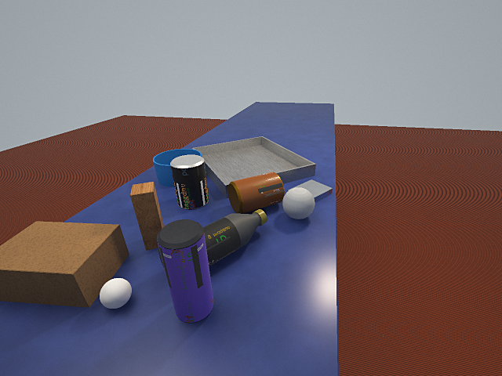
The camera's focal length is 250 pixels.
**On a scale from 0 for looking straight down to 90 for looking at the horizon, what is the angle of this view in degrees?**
62 deg.

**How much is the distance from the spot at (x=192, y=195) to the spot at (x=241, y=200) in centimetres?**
12.0 cm.

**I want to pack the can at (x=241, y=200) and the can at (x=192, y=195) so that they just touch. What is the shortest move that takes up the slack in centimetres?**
5.2 cm.

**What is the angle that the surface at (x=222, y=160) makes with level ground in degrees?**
0 deg.

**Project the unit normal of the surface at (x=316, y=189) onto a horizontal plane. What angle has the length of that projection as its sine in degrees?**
0 deg.

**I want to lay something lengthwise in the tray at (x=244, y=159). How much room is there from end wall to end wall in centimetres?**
30.7 cm.

